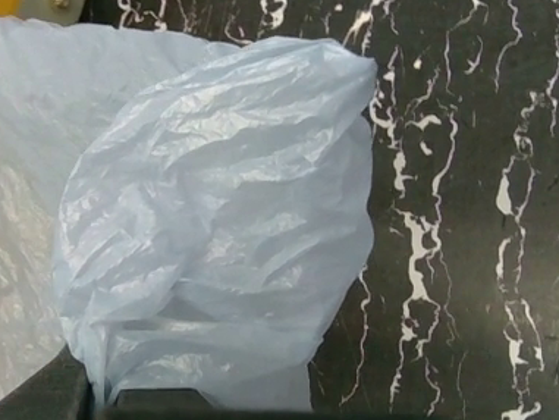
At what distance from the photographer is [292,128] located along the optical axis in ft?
0.427

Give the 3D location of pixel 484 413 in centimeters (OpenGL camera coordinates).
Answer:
(12.6, -12.8, -42.5)

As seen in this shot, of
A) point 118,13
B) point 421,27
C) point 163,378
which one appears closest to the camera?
point 163,378

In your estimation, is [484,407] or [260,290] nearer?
[260,290]

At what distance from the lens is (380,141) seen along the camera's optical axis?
50.5 centimetres

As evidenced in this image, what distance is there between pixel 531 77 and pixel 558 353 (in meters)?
0.183

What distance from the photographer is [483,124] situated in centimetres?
47.7

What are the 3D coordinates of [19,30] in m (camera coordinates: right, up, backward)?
(-0.093, 0.065, -0.219)

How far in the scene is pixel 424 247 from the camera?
1.539 feet

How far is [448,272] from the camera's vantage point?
0.459 metres

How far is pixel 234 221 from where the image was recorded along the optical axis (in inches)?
4.86

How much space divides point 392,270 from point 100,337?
38.3 cm

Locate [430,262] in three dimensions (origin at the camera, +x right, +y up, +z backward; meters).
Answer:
(0.100, -0.037, -0.466)

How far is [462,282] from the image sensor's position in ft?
1.484

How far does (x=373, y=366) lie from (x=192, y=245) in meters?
0.364

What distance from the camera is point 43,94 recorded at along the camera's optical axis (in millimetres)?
205

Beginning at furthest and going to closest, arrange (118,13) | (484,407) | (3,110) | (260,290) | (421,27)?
(118,13), (421,27), (484,407), (3,110), (260,290)

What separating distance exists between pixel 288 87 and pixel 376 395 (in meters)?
0.361

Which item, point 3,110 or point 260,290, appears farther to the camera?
point 3,110

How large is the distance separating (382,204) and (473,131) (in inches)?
3.05

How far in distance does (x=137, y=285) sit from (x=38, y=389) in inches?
1.30

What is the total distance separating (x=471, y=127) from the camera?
48.0 cm

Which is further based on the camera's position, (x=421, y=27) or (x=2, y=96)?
(x=421, y=27)
